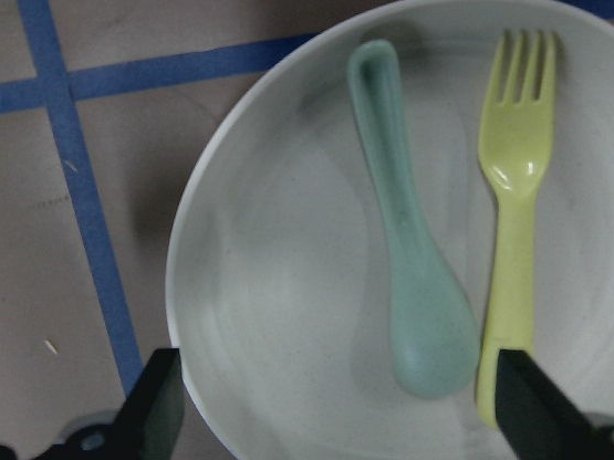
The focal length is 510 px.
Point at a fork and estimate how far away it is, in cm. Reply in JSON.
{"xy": [517, 116], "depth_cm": 17.9}
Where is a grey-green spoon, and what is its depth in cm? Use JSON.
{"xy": [433, 322], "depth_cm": 19.8}
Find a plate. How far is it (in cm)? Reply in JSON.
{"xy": [278, 260], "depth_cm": 19.5}
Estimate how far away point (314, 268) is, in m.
0.20
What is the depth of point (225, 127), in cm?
17.5
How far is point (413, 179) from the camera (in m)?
0.19
